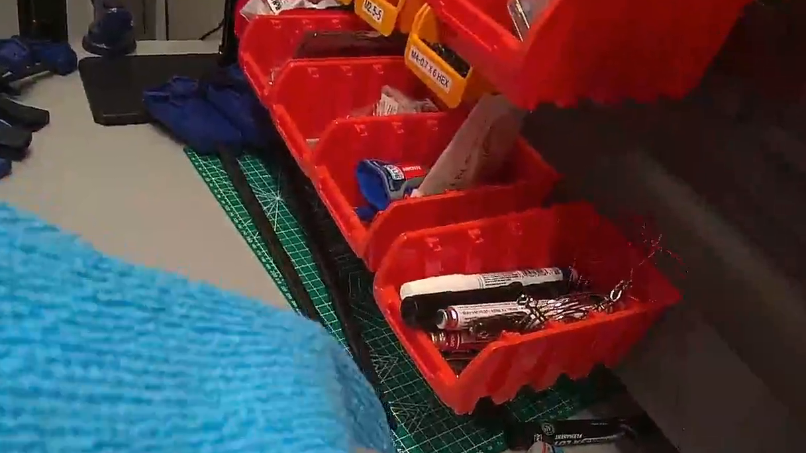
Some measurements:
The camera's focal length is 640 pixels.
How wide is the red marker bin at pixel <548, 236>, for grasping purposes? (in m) approx. 0.113 m
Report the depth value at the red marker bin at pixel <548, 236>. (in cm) approx. 44.2 cm
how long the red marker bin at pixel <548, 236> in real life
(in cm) approx. 17.4 cm
